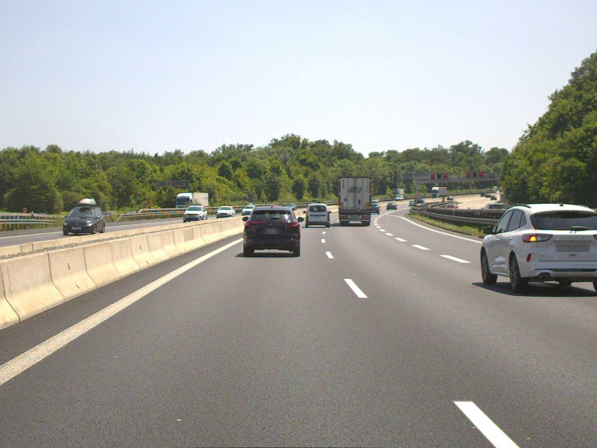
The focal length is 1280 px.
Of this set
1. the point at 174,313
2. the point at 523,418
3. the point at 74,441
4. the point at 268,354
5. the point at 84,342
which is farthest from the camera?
the point at 174,313

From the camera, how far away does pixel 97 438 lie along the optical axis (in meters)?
8.44

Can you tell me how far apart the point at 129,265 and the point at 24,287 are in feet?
33.6

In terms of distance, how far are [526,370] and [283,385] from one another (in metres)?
2.53

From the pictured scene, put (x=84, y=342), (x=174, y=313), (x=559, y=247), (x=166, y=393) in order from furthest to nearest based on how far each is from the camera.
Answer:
(x=559, y=247) > (x=174, y=313) > (x=84, y=342) > (x=166, y=393)

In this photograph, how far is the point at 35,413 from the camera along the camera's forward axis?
9.36 metres

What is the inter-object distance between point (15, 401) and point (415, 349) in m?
5.23

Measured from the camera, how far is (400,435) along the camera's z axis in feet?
28.1

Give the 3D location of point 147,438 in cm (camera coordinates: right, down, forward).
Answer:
(-99, 140, 838)

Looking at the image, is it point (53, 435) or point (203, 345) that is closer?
point (53, 435)

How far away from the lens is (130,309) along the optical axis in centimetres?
1884

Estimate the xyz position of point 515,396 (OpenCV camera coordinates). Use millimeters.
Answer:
(1790, 1412, 10594)

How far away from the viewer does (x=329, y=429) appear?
8702 mm

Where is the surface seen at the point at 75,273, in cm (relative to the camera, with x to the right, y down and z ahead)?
(-372, 83, 2133)

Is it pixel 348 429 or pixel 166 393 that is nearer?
pixel 348 429

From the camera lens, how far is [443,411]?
9.63 m

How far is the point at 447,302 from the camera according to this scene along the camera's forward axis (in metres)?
20.6

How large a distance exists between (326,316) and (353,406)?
798 cm

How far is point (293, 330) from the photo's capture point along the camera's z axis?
15.8 m

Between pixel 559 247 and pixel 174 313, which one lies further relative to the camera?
pixel 559 247

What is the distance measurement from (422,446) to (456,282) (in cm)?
1841

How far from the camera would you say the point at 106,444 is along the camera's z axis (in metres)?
8.26

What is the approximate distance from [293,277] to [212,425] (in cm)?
1856
